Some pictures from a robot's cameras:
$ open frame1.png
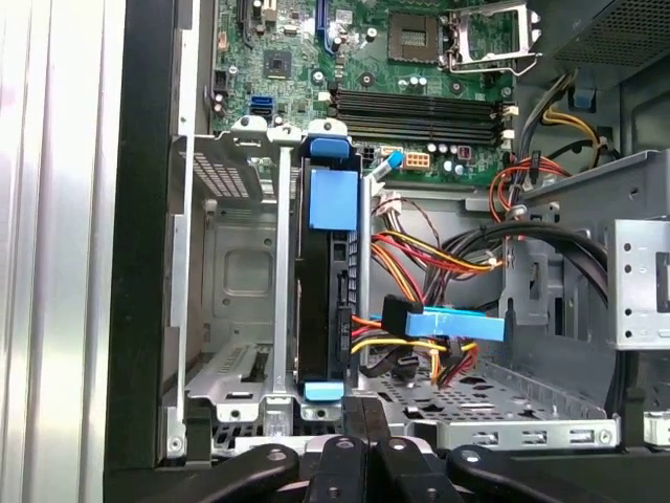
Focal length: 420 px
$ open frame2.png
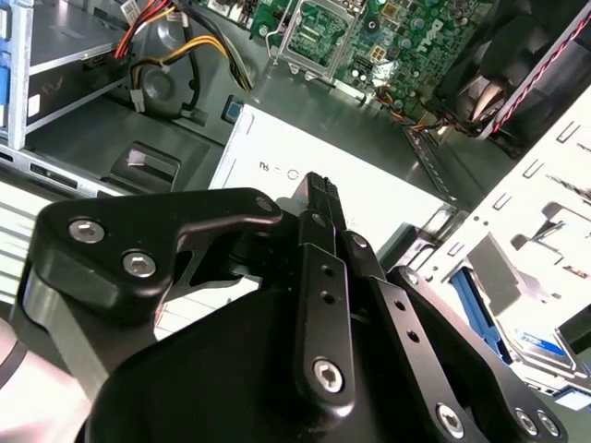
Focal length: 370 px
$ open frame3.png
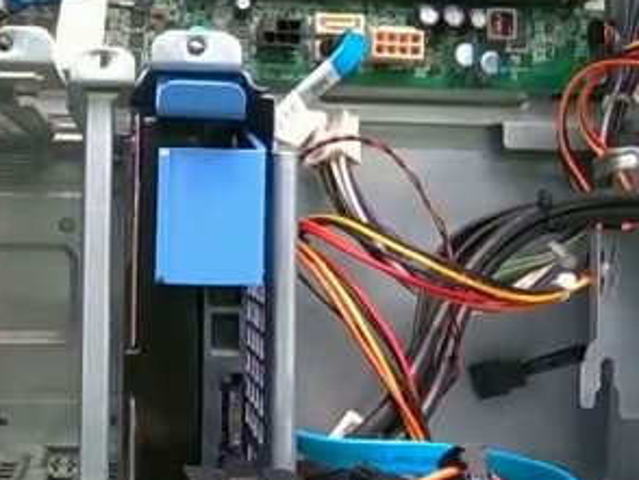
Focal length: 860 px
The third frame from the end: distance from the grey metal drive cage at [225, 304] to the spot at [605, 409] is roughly 26.0 cm
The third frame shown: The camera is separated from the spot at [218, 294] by 17.1 cm.
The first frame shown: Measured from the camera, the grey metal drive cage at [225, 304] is 33.0 cm away.
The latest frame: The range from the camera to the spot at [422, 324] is 28.6 cm.
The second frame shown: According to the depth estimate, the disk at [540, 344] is 33.4 cm from the camera.
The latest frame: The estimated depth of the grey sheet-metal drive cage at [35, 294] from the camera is 30.9 cm.
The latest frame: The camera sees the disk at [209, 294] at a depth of 17.0 cm.
